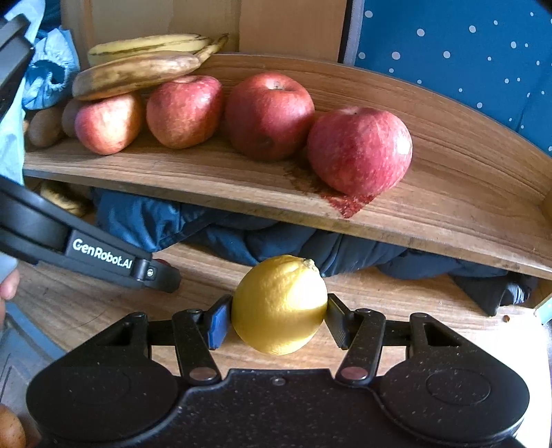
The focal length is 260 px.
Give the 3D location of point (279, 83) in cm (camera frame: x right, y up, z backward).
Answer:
(0.0, 10.9, -15.9)

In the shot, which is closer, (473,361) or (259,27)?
(473,361)

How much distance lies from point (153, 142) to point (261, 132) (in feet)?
0.361

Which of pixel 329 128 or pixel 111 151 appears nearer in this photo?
pixel 329 128

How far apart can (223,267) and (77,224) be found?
142 mm

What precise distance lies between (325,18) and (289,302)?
21.1 centimetres

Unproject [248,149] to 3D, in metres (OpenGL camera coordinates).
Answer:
(-0.021, 0.062, -0.172)

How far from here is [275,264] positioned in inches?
4.91

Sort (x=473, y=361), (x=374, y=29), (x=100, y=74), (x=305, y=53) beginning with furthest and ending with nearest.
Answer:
(x=305, y=53) > (x=374, y=29) > (x=100, y=74) > (x=473, y=361)

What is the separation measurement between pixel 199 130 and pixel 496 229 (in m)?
0.254

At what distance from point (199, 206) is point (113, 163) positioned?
0.094 m

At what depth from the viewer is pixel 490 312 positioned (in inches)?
6.93

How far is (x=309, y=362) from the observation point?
0.158 m

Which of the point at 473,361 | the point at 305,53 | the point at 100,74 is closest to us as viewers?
the point at 473,361

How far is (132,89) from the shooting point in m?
0.144

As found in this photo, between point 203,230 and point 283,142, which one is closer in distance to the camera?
point 283,142

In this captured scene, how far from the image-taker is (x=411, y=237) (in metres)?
0.152

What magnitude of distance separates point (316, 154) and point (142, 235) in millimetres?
150

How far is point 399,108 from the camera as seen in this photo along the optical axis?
18.1cm

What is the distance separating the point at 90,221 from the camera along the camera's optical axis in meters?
0.223

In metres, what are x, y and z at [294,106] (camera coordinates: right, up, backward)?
(0.010, 0.085, -0.152)

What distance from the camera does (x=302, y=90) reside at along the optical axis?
0.162m

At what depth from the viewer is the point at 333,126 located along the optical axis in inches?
5.50
